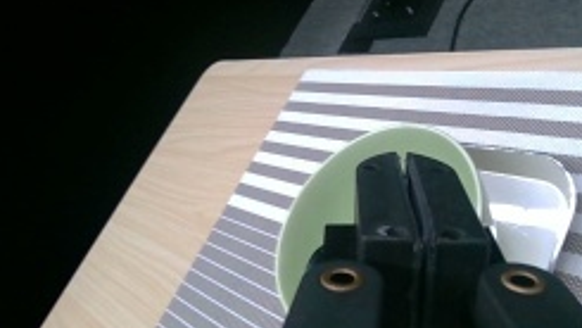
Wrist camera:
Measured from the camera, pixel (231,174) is 49.6 cm away.
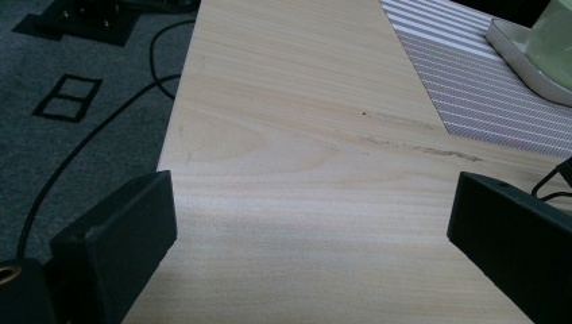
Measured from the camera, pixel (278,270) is 12.0 cm away.
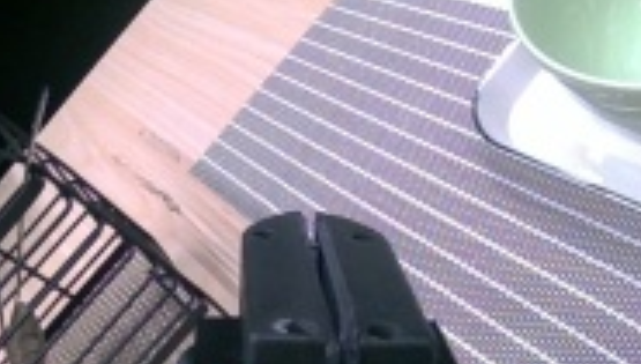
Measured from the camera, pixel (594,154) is 29.9 cm away.
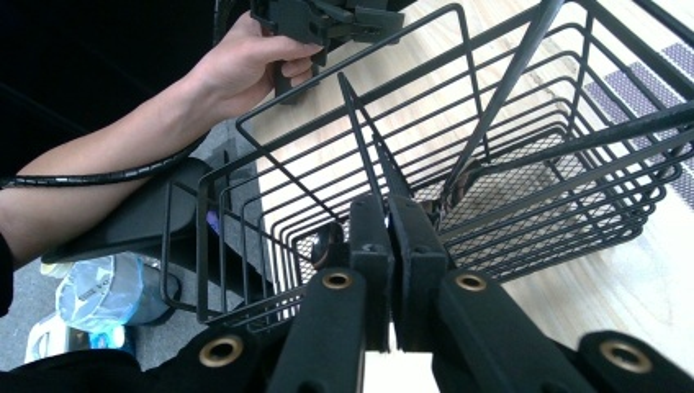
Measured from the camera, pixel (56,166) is 33.5 cm away.
